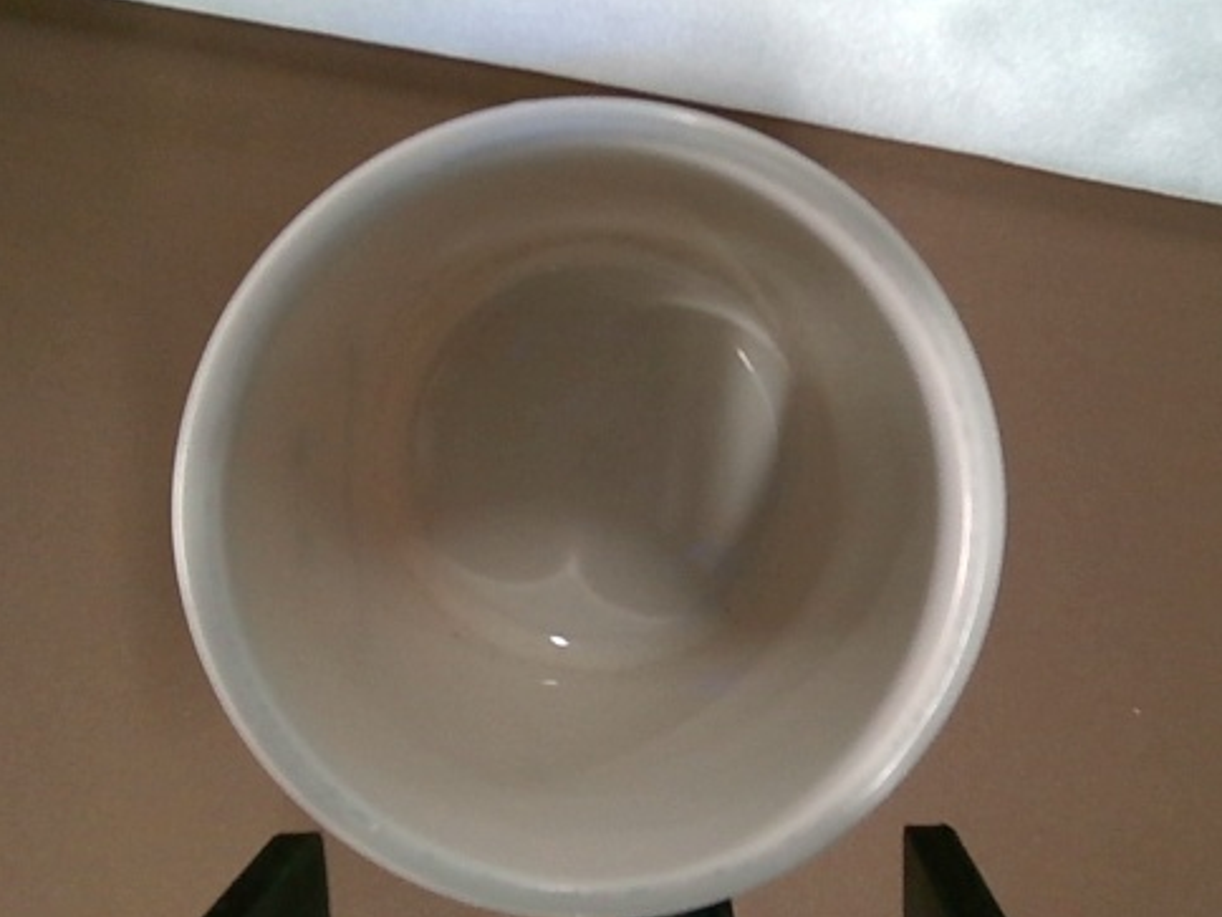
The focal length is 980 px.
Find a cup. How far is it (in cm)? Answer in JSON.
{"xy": [589, 481], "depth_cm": 19.8}
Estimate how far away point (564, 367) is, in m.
0.195
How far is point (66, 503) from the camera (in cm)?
19.0
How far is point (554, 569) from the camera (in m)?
0.199
